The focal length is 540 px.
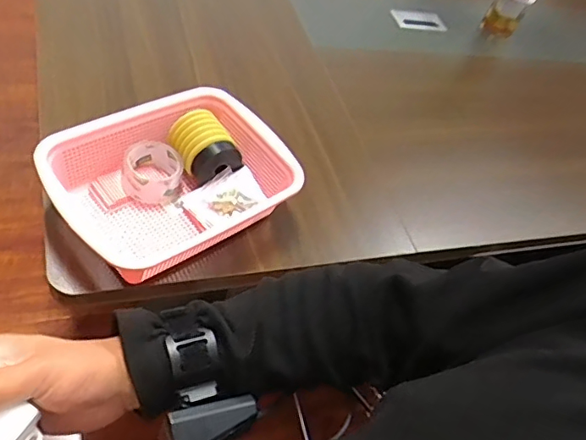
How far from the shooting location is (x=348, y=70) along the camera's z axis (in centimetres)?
108.7

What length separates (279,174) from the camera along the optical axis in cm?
85.8

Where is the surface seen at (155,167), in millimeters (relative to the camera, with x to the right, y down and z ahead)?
(-224, -85, 875)

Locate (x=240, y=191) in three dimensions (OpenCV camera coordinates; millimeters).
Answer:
(-84, -46, 871)

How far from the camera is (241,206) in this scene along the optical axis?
2.767 feet

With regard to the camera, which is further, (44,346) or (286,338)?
(286,338)

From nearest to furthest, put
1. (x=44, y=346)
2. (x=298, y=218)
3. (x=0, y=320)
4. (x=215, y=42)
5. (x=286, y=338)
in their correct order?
1. (x=44, y=346)
2. (x=286, y=338)
3. (x=298, y=218)
4. (x=215, y=42)
5. (x=0, y=320)

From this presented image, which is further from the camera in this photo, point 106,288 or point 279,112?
point 279,112

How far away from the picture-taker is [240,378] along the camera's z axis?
40.1cm

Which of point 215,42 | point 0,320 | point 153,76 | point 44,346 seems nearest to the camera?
point 44,346

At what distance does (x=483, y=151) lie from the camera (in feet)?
3.979

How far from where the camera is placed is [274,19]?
1.189 metres

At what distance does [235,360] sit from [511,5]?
5.345 feet

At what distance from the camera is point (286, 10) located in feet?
3.901

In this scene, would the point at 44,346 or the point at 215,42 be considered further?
the point at 215,42

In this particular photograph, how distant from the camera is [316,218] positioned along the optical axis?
91.8cm

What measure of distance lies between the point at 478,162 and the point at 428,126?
166 millimetres

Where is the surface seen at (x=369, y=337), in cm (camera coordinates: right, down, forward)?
(5.8, 8.8, 40.4)

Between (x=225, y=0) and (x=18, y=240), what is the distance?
0.868 m

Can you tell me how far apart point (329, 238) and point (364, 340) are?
49.7 centimetres

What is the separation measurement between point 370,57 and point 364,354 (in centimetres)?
79.5

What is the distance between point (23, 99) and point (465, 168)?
4.219 feet

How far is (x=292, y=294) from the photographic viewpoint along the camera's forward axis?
1.382 ft
